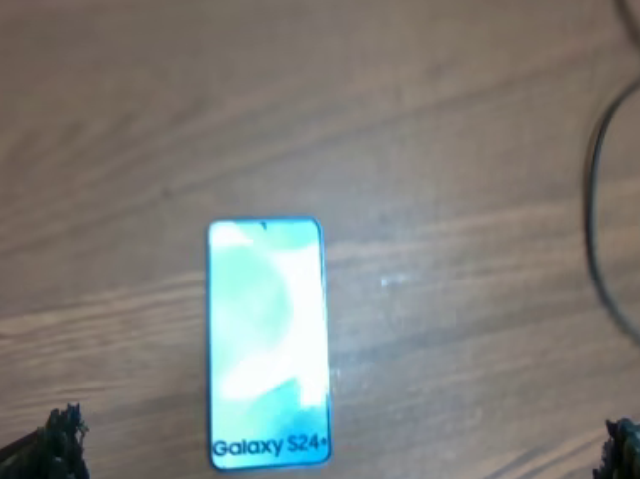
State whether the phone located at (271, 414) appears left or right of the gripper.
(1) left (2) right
(1)
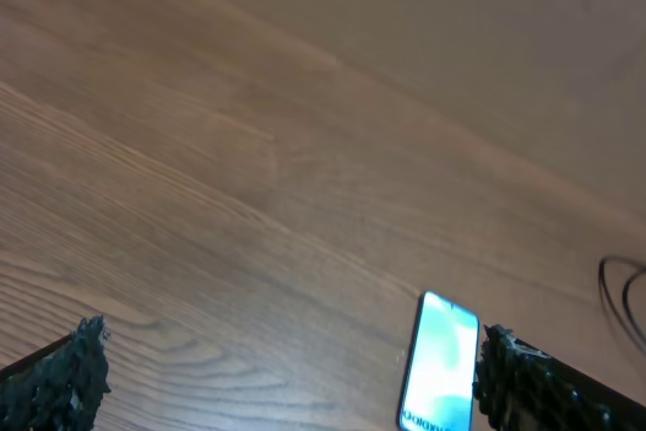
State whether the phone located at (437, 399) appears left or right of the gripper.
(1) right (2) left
(1)
